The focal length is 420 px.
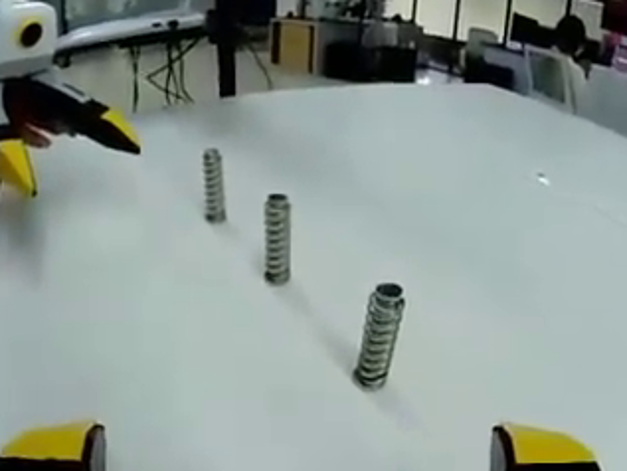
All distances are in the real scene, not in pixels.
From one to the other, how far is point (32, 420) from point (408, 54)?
5.30m

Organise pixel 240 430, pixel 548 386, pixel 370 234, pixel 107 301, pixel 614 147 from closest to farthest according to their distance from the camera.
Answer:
pixel 240 430
pixel 548 386
pixel 107 301
pixel 370 234
pixel 614 147

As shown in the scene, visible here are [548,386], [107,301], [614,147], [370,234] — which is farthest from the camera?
[614,147]

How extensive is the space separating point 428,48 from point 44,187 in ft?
17.78

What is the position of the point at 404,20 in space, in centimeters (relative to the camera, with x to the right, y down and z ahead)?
(122.0, -279.4, 488.7)

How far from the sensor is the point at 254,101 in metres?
0.71

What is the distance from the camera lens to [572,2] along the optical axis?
381.0cm

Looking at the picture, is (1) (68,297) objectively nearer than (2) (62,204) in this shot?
Yes

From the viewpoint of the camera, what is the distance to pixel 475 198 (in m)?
0.40

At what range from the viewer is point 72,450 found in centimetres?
6.9

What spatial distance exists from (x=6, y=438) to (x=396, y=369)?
0.661 ft

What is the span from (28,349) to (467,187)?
1.383 feet

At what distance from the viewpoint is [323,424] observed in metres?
0.17

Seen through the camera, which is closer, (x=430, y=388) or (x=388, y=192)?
(x=430, y=388)

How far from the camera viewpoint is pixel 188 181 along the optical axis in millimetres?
404

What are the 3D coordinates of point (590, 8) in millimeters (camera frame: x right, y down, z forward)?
(3360, -2719, 3668)

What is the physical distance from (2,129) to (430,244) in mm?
338

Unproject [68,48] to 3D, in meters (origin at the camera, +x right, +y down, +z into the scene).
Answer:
(-0.345, -0.274, 0.484)

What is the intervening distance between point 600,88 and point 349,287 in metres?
1.11

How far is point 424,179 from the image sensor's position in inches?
17.18

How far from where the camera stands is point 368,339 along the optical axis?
185 mm

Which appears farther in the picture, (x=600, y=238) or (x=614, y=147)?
(x=614, y=147)

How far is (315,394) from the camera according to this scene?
0.624 ft
